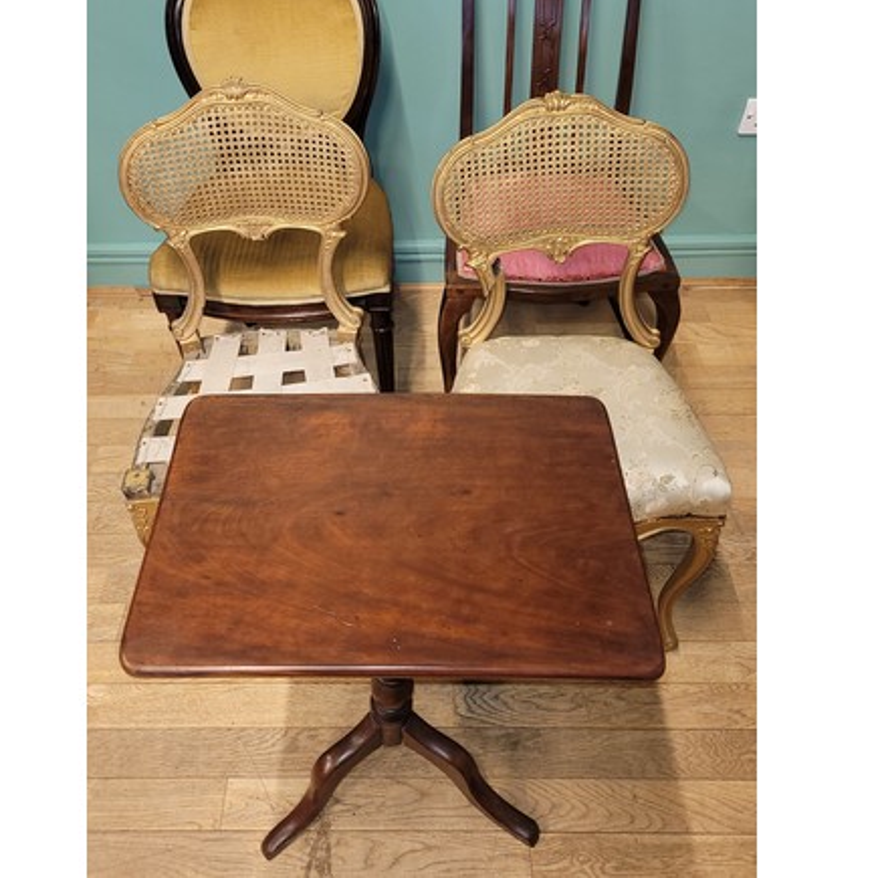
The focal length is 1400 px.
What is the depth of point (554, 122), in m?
2.376
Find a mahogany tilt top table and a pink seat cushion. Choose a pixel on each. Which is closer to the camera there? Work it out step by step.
Mahogany tilt top table: at (392, 560), depth ≈ 186.4 cm
Pink seat cushion: at (570, 267), depth ≈ 266.5 cm
Compare the depths: 186.4 < 266.5
Answer: mahogany tilt top table
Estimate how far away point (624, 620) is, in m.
1.792
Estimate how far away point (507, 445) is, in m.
2.020
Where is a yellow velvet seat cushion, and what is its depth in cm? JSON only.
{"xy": [285, 261], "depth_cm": 266.1}
